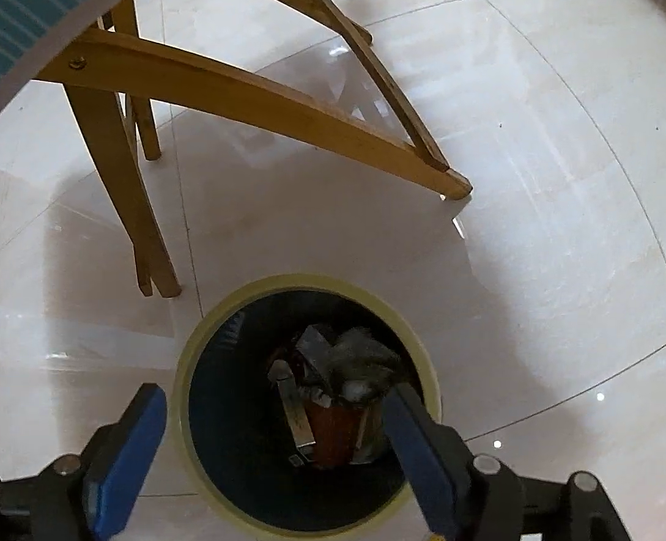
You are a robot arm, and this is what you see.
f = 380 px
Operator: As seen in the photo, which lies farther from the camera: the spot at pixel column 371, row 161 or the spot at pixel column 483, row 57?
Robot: spot at pixel column 483, row 57
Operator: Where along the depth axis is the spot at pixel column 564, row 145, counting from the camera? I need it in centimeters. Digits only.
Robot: 51.6
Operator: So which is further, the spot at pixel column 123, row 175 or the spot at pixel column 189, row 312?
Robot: spot at pixel column 189, row 312
